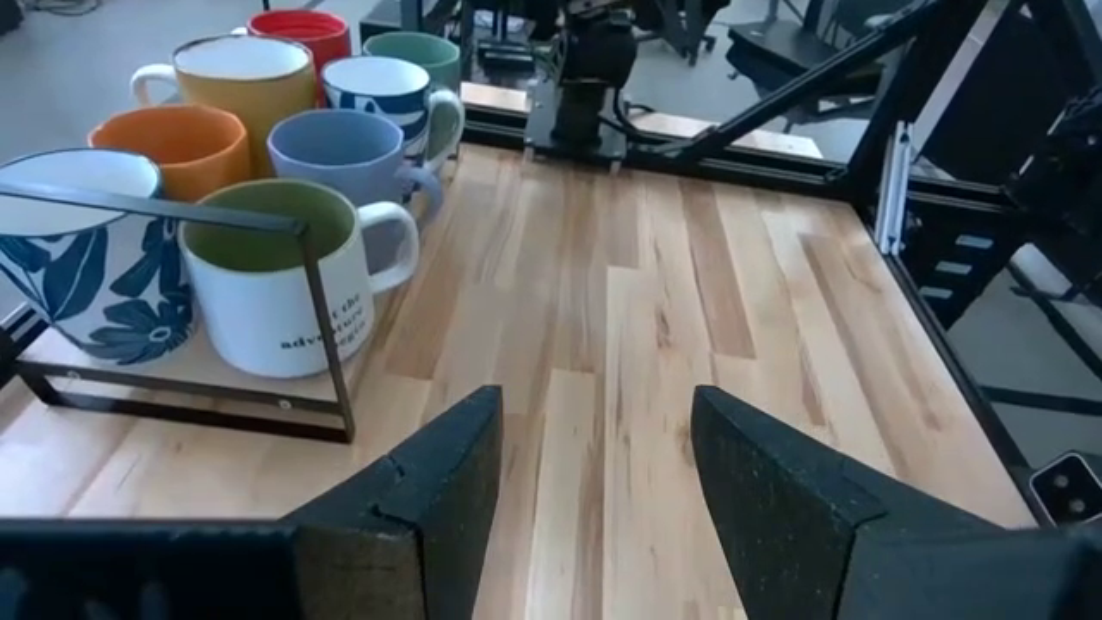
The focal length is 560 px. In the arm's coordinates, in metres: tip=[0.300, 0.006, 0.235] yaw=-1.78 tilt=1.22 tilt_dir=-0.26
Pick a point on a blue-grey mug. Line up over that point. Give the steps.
Blue-grey mug: at (334, 147)
Where the gripper would land: below the picture
Offset right in the picture ≈ -0.160 m
Offset up in the picture ≈ 0.322 m
Picture right, in the arm's axes = (cos(yaw), sin(yaw)) = (cos(-1.78), sin(-1.78)) = (-0.208, -0.978)
Picture up, in the arm's axes = (-sin(yaw), cos(yaw)) = (0.978, -0.208)
Move = offset right · picture right + offset up · picture up = -0.160 · (-0.208, -0.978) + 0.322 · (0.978, -0.208) = (0.348, 0.090) m
New position = tip + move = (0.300, 0.006) + (0.348, 0.090) = (0.648, 0.096) m
Length of the move = √(0.348² + 0.090²) = 0.359 m
Lined up before the move (within 0.02 m)? 0.359 ≥ 0.02, so no
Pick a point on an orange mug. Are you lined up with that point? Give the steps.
Orange mug: at (190, 136)
Where the gripper would land: below the picture
Offset right in the picture ≈ -0.253 m
Offset up in the picture ≈ 0.303 m
Picture right, in the arm's axes = (cos(yaw), sin(yaw)) = (cos(-1.78), sin(-1.78)) = (-0.208, -0.978)
Picture up, in the arm's axes = (-sin(yaw), cos(yaw)) = (0.978, -0.208)
Move = offset right · picture right + offset up · picture up = -0.253 · (-0.208, -0.978) + 0.303 · (0.978, -0.208) = (0.349, 0.184) m
New position = tip + move = (0.300, 0.006) + (0.349, 0.184) = (0.649, 0.190) m
Length of the move = √(0.349² + 0.184²) = 0.395 m
Lined up (within 0.02 m)? 0.395 ≥ 0.02, so no
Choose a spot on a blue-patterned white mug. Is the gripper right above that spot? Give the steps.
Blue-patterned white mug: at (381, 85)
Where the gripper would land: below the picture
Offset right in the picture ≈ -0.136 m
Offset up in the picture ≈ 0.369 m
Picture right, in the arm's axes = (cos(yaw), sin(yaw)) = (cos(-1.78), sin(-1.78)) = (-0.208, -0.978)
Picture up, in the arm's axes = (-sin(yaw), cos(yaw)) = (0.978, -0.208)
Move = offset right · picture right + offset up · picture up = -0.136 · (-0.208, -0.978) + 0.369 · (0.978, -0.208) = (0.389, 0.056) m
New position = tip + move = (0.300, 0.006) + (0.389, 0.056) = (0.689, 0.062) m
Length of the move = √(0.389² + 0.056²) = 0.393 m
Lined up (within 0.02 m)? 0.393 ≥ 0.02, so no
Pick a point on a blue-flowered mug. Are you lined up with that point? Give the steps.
Blue-flowered mug: at (90, 259)
Where the gripper would land: below the picture
Offset right in the picture ≈ -0.233 m
Offset up in the picture ≈ 0.159 m
Picture right, in the arm's axes = (cos(yaw), sin(yaw)) = (cos(-1.78), sin(-1.78)) = (-0.208, -0.978)
Picture up, in the arm's axes = (-sin(yaw), cos(yaw)) = (0.978, -0.208)
Move = offset right · picture right + offset up · picture up = -0.233 · (-0.208, -0.978) + 0.159 · (0.978, -0.208) = (0.204, 0.195) m
New position = tip + move = (0.300, 0.006) + (0.204, 0.195) = (0.504, 0.201) m
Length of the move = √(0.204² + 0.195²) = 0.282 m
Lined up (within 0.02 m)? 0.282 ≥ 0.02, so no
